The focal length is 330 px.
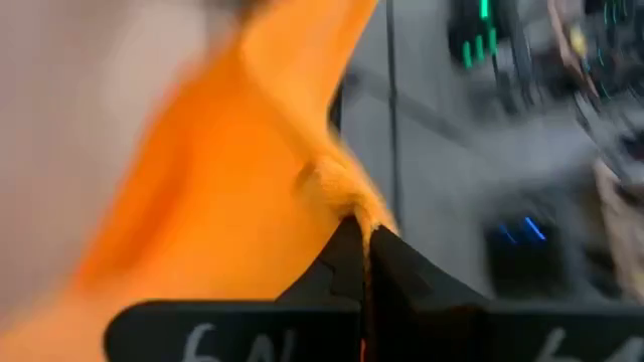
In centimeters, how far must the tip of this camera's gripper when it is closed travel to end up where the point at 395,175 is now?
227.3

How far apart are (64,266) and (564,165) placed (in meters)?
4.34

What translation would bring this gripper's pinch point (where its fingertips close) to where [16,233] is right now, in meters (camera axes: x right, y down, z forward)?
(-0.292, 0.029, 0.187)

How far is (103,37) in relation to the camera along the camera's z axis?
0.38 m

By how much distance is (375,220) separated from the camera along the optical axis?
0.10 m

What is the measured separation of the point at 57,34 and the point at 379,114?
7.074 feet

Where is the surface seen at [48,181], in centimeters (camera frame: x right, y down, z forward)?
(-27.1, 0.0, 31.8)

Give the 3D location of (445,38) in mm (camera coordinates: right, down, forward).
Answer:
(1259, -1471, 3330)

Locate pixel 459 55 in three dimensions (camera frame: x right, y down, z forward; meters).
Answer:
(1.428, -1.317, 3.387)

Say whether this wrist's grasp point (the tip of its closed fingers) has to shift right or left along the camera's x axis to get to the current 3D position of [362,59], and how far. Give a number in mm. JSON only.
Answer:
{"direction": "right", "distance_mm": 281}

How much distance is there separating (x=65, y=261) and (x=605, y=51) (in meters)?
4.14

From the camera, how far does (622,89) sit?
312.4 centimetres

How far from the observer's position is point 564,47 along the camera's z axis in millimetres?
3016

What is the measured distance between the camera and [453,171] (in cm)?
284.0

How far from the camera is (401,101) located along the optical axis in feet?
8.47

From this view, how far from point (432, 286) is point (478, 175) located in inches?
133.99

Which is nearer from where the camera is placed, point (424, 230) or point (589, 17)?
point (424, 230)

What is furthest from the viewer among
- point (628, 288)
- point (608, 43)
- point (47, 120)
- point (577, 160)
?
point (577, 160)

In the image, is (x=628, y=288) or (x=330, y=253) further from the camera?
(x=628, y=288)

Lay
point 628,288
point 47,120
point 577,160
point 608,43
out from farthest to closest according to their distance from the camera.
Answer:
point 577,160, point 608,43, point 628,288, point 47,120

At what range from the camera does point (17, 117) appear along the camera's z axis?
0.31 metres

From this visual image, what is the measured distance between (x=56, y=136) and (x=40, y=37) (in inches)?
4.26

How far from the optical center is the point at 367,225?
9.7cm

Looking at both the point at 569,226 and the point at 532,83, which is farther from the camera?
the point at 532,83

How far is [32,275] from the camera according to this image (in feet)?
0.97

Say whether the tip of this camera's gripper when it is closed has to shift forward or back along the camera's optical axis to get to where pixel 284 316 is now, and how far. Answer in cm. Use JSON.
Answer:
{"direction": "back", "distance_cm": 7.5}

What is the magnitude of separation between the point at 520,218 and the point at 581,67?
1.65 meters
